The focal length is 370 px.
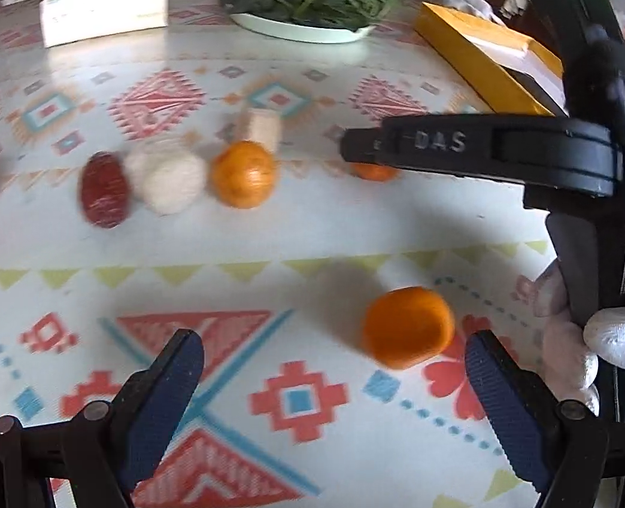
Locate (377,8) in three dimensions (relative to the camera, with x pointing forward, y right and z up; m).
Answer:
(0.343, 0.070, 0.275)

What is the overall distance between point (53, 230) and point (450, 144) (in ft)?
0.61

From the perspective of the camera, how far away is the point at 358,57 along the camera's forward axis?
330mm

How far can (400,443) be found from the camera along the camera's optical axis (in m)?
0.13

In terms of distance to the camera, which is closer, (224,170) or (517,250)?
(224,170)

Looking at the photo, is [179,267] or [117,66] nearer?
[179,267]

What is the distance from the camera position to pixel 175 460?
11.3cm

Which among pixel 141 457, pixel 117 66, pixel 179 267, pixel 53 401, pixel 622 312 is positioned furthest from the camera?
pixel 117 66

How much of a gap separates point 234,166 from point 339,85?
0.17 metres

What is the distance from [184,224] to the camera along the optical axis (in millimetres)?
175

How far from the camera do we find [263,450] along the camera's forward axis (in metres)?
0.12

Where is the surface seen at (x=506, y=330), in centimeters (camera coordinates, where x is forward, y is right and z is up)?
(16.8, 9.9, -4.1)

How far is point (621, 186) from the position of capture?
7.7cm

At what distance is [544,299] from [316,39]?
0.32 m

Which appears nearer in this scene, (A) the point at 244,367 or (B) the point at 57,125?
(A) the point at 244,367

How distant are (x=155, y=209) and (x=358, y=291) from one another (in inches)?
4.08

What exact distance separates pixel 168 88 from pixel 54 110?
0.310 ft

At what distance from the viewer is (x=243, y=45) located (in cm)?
30.7

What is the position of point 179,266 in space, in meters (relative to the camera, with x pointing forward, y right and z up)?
(0.161, -0.061, -0.006)

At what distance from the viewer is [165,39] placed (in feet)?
0.98

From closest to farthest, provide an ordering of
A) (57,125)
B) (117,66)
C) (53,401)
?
1. (53,401)
2. (57,125)
3. (117,66)

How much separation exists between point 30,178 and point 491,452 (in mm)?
286

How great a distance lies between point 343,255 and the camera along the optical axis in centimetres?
18.1
